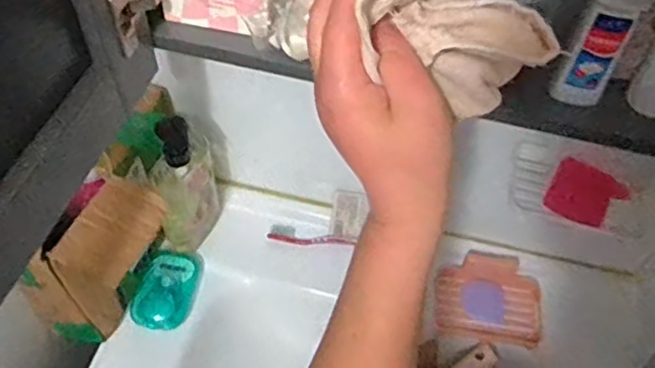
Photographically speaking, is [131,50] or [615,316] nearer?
[131,50]

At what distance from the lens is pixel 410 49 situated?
1.104 feet

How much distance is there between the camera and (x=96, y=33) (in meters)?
0.457

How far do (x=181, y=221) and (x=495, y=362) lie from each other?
1.289 feet

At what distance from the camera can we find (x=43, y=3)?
427 mm

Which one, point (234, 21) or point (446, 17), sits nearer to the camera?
point (446, 17)

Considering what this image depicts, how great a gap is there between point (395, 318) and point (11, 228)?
259 mm

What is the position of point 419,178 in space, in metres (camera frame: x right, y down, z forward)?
(0.049, -0.003, 0.331)

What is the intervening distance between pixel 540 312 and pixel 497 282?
2.33 inches

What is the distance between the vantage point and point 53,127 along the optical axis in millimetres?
449

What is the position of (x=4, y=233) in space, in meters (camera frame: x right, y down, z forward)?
(-0.208, 0.031, 0.415)

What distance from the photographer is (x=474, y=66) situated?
1.119 feet

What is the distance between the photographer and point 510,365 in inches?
28.37

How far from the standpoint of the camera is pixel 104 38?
464mm

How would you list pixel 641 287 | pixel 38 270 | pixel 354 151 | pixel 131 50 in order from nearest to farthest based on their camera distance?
1. pixel 354 151
2. pixel 131 50
3. pixel 38 270
4. pixel 641 287

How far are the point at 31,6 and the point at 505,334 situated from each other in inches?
23.37

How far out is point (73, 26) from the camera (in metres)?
0.444

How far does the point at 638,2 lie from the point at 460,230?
1.338 ft

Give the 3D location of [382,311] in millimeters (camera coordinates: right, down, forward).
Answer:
(30, 68, 342)

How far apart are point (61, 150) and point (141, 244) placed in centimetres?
17.2

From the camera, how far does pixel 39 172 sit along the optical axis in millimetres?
441

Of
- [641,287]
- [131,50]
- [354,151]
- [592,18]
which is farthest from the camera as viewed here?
[641,287]

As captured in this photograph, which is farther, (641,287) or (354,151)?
(641,287)
